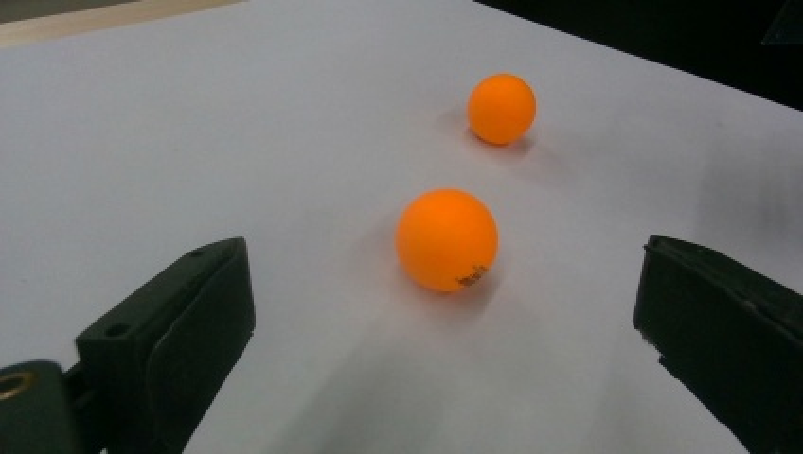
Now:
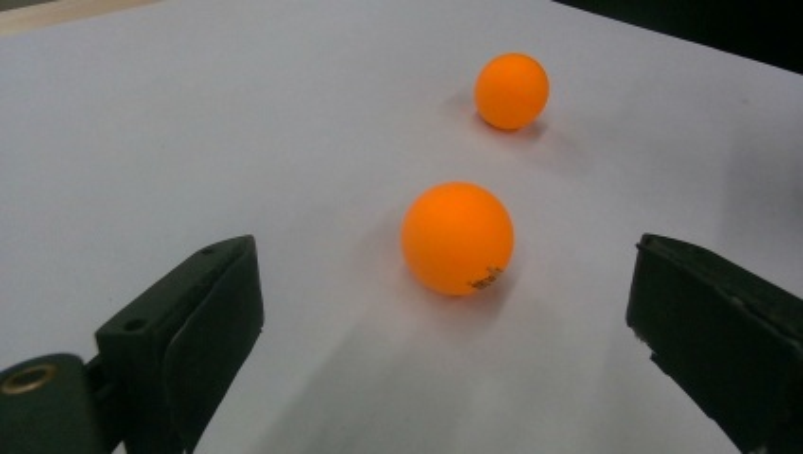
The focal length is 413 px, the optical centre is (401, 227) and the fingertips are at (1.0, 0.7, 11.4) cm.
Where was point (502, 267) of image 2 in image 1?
[487, 266]
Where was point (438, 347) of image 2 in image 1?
[427, 339]
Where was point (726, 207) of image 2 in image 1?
[698, 220]
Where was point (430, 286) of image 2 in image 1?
[422, 283]
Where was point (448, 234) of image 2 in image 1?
[438, 234]
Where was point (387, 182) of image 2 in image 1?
[383, 190]
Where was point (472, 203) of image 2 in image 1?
[462, 208]
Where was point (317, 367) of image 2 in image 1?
[312, 360]
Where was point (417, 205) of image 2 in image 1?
[410, 209]
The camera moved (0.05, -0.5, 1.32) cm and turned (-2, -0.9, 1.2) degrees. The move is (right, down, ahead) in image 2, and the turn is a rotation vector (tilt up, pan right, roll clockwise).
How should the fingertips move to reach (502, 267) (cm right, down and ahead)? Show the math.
Same point in image 1: (487, 266)
Lens distortion: small
With the camera's turn undone = (487, 266) rotated by (2, 0.9, -1.2) degrees = (494, 250)
Parallax in y = 250 - 267 = -17 px
Pixels from centre = 250 - 227 = 23 px
Depth = (focal length × move down - pixels from centre × move ahead) / parallax = (413 × (-0.5) - 23 × 1.32) / (-17) = (-206.5 - 30.36) / (-17) = -236.86 / (-17) = 13.9 cm
Right of the camera = (x - centre x) × depth / focal length = (502 - 401) × 13.9 / 413 = 3.4 cm
Down from the camera = (y - centre y) × depth / focal length = (267 - 227) × 13.9 / 413 = 1.3 cm
Offset = (right, down, depth) - fingertips = (3.4, 1.3, 13.9) - (1.0, 0.7, 11.4) = (2.4, 0.6, 2.5) cm
Between the fingers? no
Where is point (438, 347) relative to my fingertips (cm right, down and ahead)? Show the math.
Same point in image 1: (427, 339)
Lens distortion: small
With the camera's turn undone = (427, 339) rotated by (2, 0.9, -1.2) degrees = (435, 323)
Parallax in y = 323 - 347 = -24 px
Pixels from centre = 323 - 227 = 96 px
Depth = (focal length × move down - pixels from centre × move ahead) / parallax = (413 × (-0.5) - 96 × 1.32) / (-24) = (-206.5 - 126.72) / (-24) = -333.22 / (-24) = 13.9 cm
Right of the camera = (x - centre x) × depth / focal length = (438 - 401) × 13.9 / 413 = 1.2 cm
Down from the camera = (y - centre y) × depth / focal length = (347 - 227) × 13.9 / 413 = 4.0 cm
Offset = (right, down, depth) - fingertips = (1.2, 4.0, 13.9) - (1.0, 0.7, 11.4) = (0.2, 3.3, 2.5) cm
Between the fingers? no
